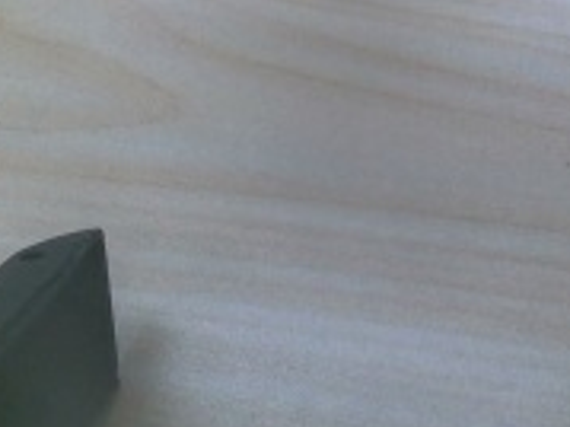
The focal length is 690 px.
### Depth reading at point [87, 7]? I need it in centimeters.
14.3 cm

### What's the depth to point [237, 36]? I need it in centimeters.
13.8 cm

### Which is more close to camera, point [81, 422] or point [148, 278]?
point [81, 422]

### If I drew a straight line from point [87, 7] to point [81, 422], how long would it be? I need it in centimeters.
9.0 cm

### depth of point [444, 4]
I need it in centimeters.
14.1 cm

